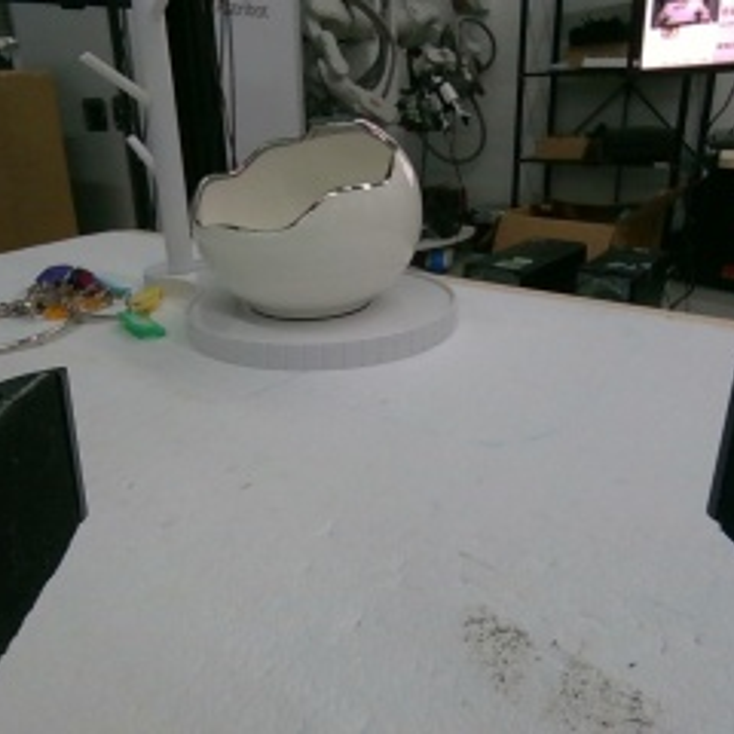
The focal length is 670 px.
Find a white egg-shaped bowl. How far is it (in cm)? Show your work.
Location: (307, 221)
Opposite edges: (206, 262), (418, 191)
Apparent size = sqrt((418 - 206)^2 + (262 - 191)^2) = 224 px
Actual size: about 12.1 cm
Depth = focal length * actual size / apparent size = 670 * 12.1 / 224 = 36.2 cm
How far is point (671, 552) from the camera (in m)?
0.20
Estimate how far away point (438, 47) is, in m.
3.01
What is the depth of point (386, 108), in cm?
285.0
